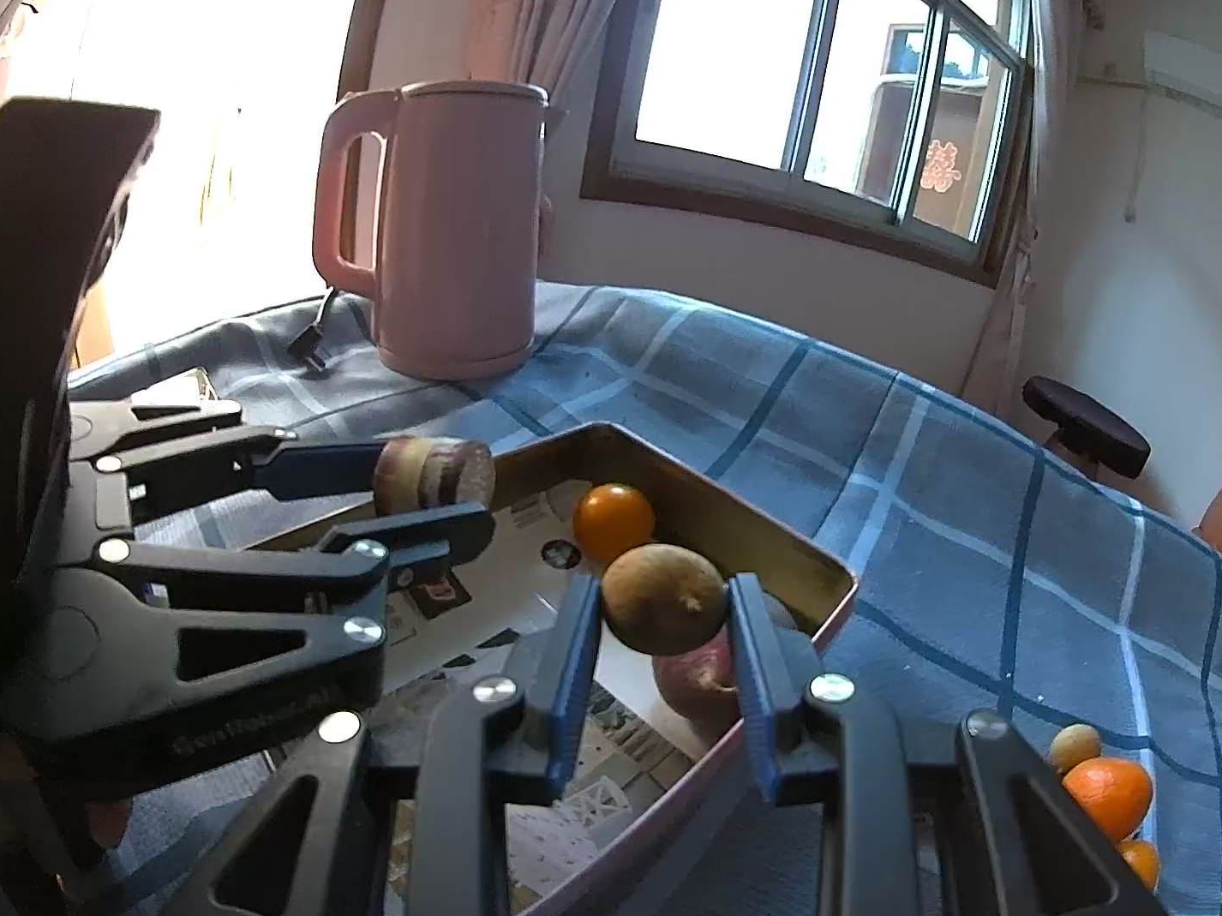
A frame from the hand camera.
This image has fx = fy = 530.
I'd like the distance from the camera to the brown-green oval fruit at [662, 595].
Answer:
Around 10.9 cm
What distance separates the orange at [614, 518] from the brown-green oval fruit at [662, 595]?
Answer:
Around 12.0 cm
Give me the width of the brown-green oval fruit at [662, 595], please.
Answer:
Around 2.7 cm
